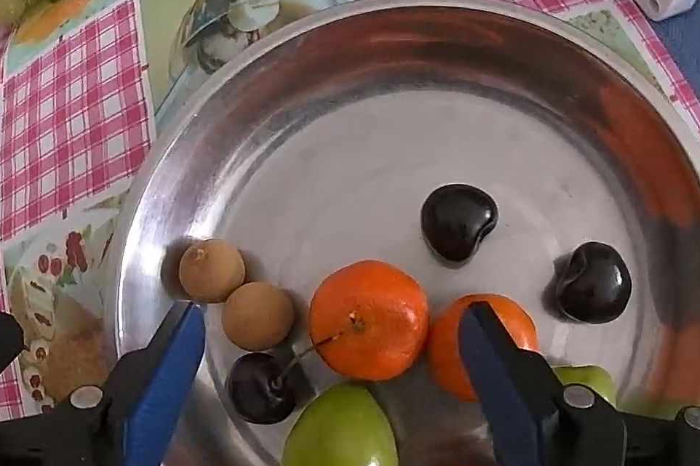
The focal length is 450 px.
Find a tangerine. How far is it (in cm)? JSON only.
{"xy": [368, 311], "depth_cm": 13.3}
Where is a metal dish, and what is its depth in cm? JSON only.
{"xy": [312, 147], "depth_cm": 18.9}
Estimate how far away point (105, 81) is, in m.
0.234
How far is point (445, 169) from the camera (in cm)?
17.6
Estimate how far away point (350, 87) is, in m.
0.187
